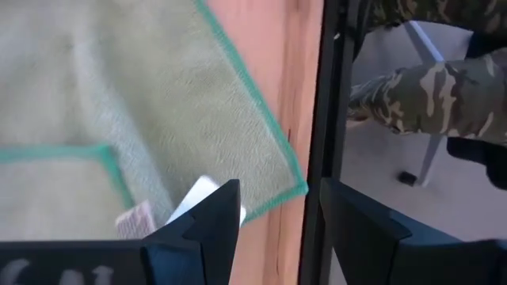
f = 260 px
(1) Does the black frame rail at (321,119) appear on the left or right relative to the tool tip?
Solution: Right, no doubt.
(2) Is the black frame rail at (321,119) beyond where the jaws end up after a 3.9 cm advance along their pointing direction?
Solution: yep
